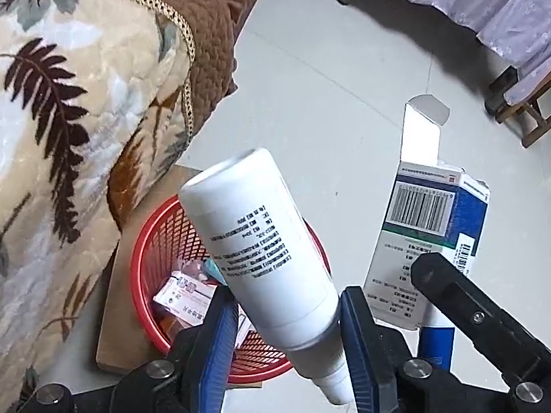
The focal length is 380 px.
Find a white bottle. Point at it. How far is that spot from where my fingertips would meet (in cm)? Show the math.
Where the fingertips would meet: pixel (288, 298), depth ≈ 13.1 cm
White bottle: pixel (265, 252), depth ≈ 9.9 cm
Ahead = object depth − fingertip depth = 9.9 − 13.1 = -3.2 cm
Right of the fingertips ≈ -0.6 cm
Down from the fingertips ≈ -2.1 cm
Straight-line distance = √(ahead² + right² + down²) = √((-3.2)² + (-0.6)² + (-2.1)²) = 3.9 cm
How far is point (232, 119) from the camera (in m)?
0.88
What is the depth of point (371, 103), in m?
1.15
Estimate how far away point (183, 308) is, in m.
0.42
